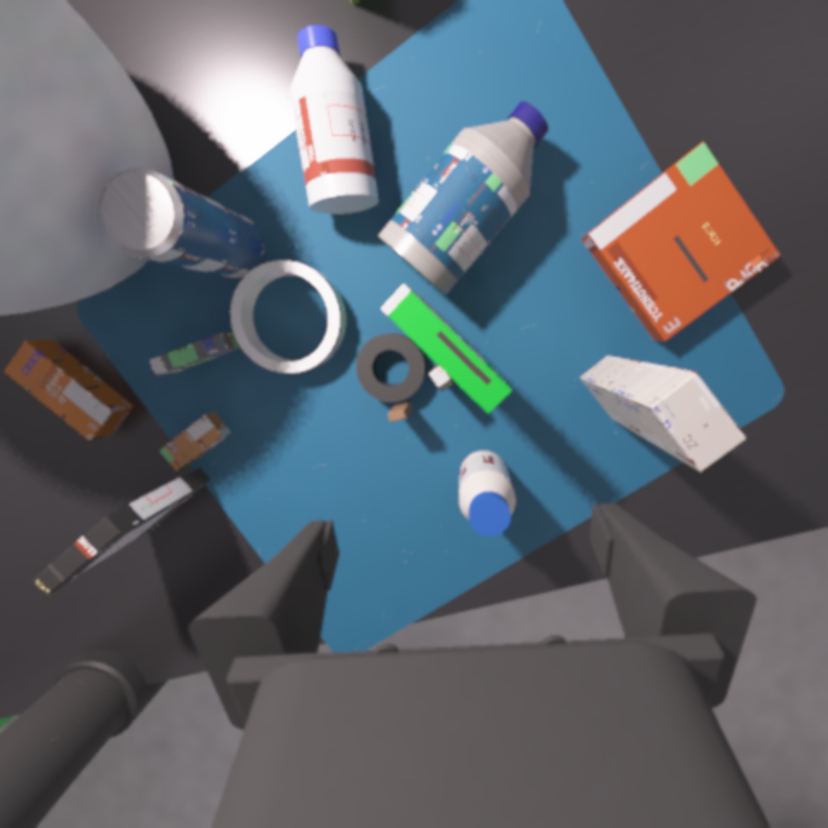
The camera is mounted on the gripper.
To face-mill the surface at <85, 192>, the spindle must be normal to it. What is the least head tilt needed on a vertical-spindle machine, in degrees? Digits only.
86
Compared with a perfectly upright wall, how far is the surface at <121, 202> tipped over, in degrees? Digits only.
90
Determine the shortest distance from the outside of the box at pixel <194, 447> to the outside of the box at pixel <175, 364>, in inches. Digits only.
1.8
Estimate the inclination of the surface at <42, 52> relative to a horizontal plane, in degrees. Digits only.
88
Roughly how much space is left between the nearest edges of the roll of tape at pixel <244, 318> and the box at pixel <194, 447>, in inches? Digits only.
2.8
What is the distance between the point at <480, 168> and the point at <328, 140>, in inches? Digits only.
4.5
